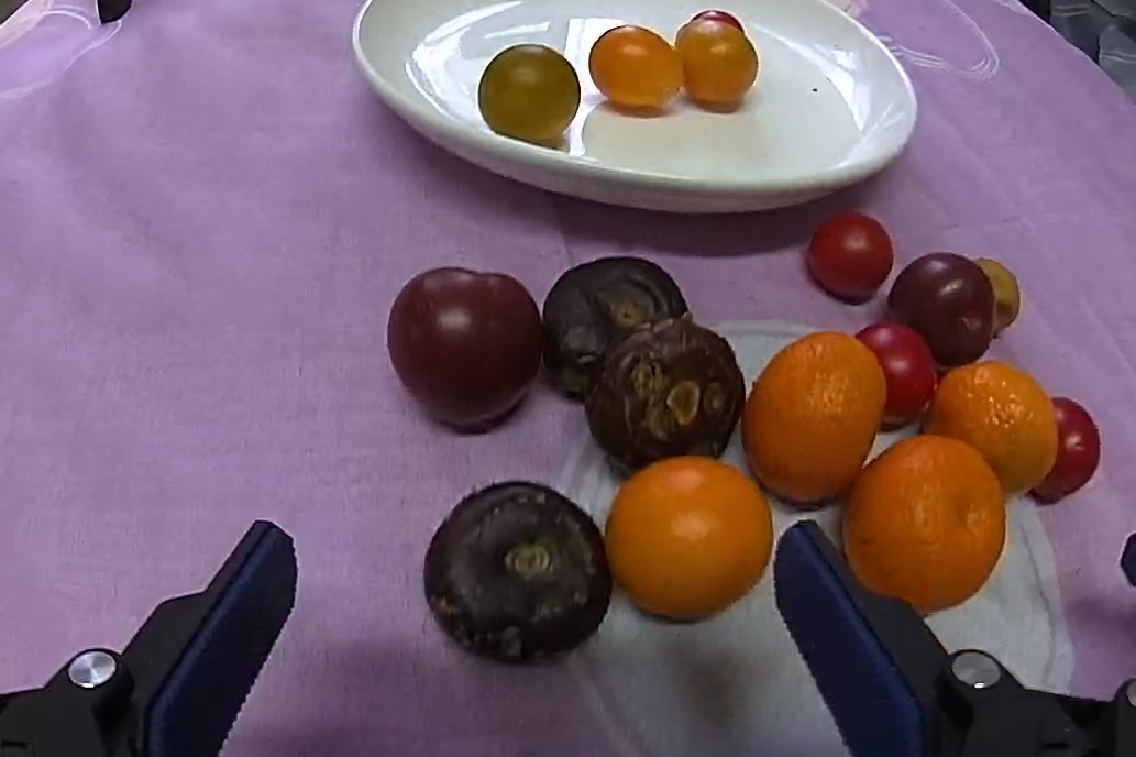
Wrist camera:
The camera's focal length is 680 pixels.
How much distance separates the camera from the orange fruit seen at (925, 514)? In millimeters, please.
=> Roughly 134 mm.
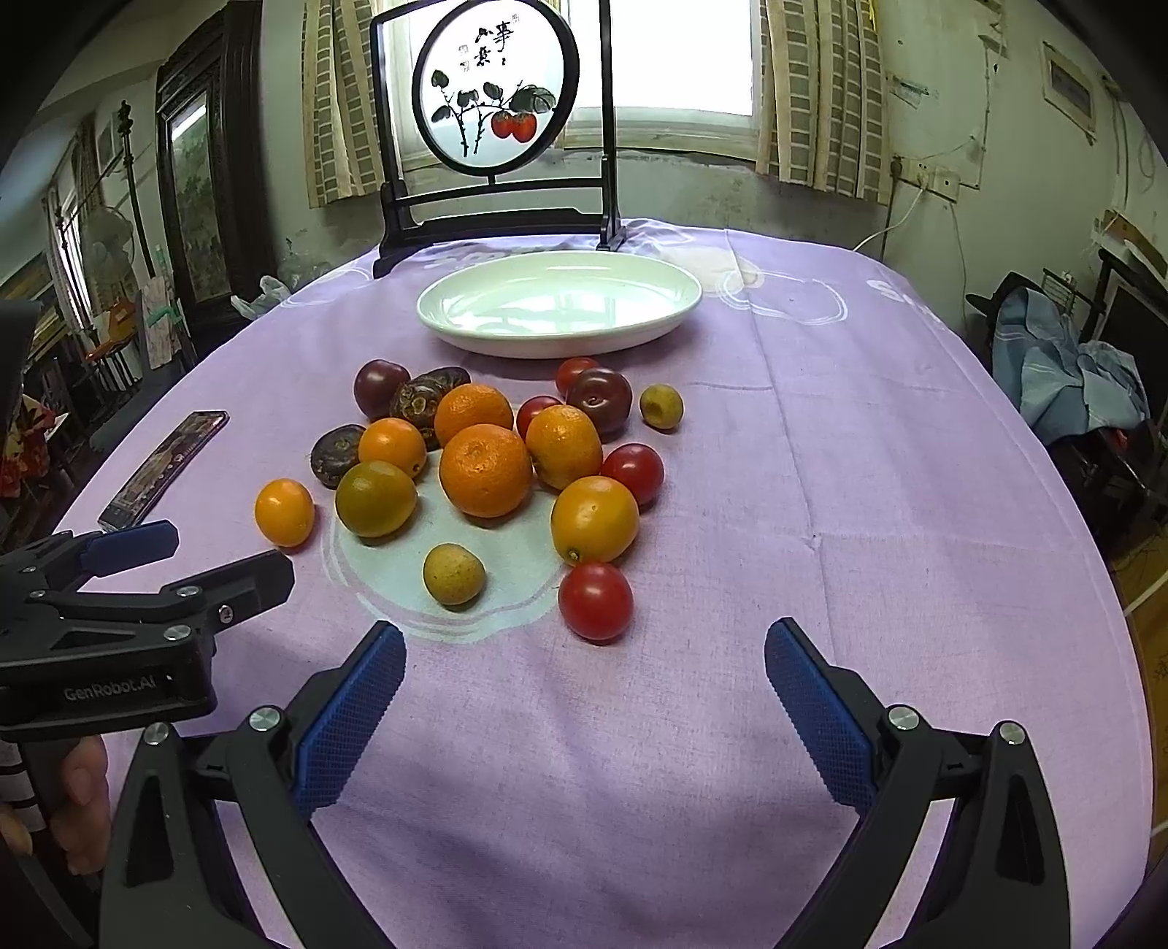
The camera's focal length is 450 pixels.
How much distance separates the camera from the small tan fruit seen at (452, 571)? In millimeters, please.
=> Roughly 174 mm.
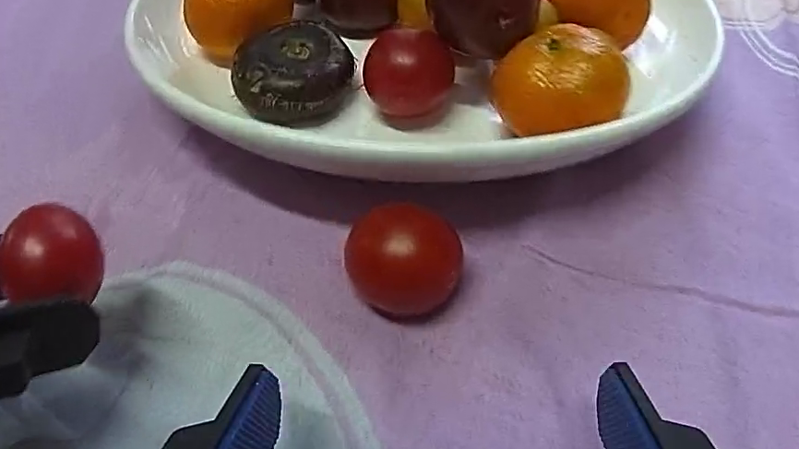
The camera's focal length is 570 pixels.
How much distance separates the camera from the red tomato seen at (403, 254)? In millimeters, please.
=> Roughly 142 mm.
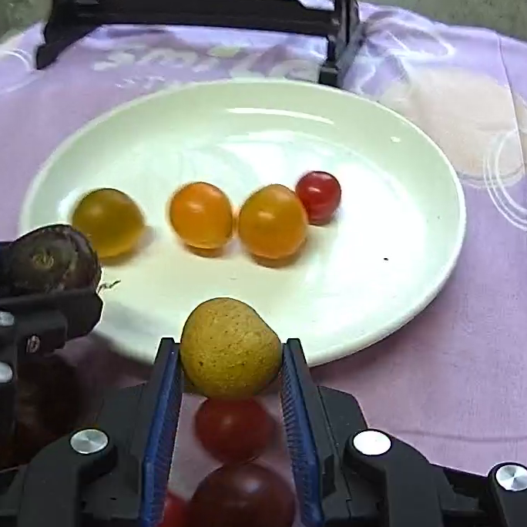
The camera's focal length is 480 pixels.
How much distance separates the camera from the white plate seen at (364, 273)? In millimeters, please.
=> Roughly 245 mm.
